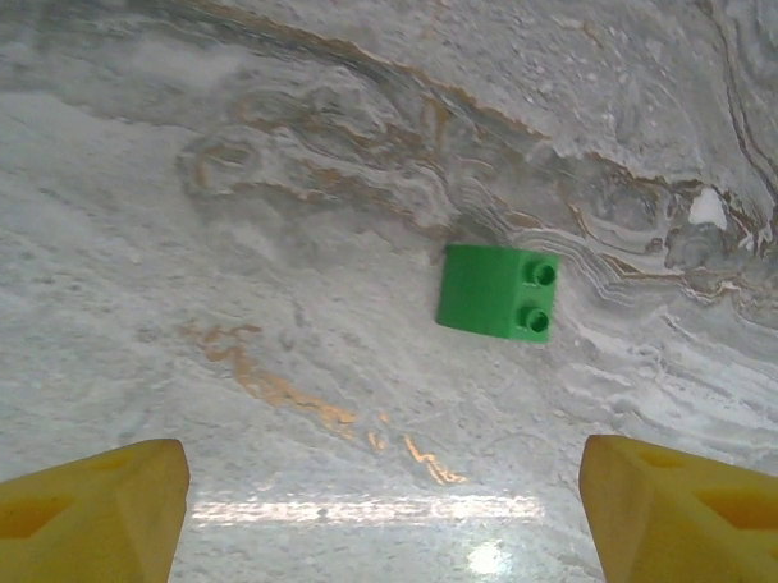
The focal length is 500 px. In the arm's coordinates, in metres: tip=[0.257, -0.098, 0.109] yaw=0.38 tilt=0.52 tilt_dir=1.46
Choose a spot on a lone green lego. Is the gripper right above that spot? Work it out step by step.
Lone green lego: at (498, 292)
Going straight down, the gripper lands at: (315, 373)
Offset right in the image ~ 0.061 m
Offset up in the image ~ 0.029 m
Image right, in the arm's axes = (cos(yaw), sin(yaw)) = (cos(0.38), sin(0.38)) = (0.929, 0.371)
Image up, in the arm's axes = (-sin(yaw), cos(yaw)) = (-0.371, 0.929)
Move = offset right * image right + offset up * image up = 0.061 * (0.929, 0.371) + 0.029 * (-0.371, 0.929) = (0.046, 0.050) m
New position = tip + move = (0.257, -0.098) + (0.046, 0.050) = (0.303, -0.048) m
Length of the move = sqrt(0.046**2 + 0.050**2) = 0.068 m
Lined up (within 0.02 m)? 0.068 >= 0.02, so no
